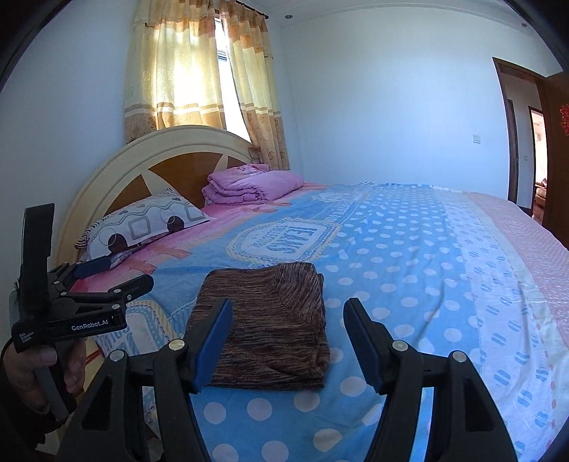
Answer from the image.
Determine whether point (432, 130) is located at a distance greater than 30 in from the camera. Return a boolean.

true

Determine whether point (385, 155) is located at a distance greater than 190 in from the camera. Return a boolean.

false

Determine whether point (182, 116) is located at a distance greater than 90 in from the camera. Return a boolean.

false

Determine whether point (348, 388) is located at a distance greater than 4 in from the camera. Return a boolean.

true

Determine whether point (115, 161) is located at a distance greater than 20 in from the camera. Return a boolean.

true

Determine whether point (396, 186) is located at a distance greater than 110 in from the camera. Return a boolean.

false

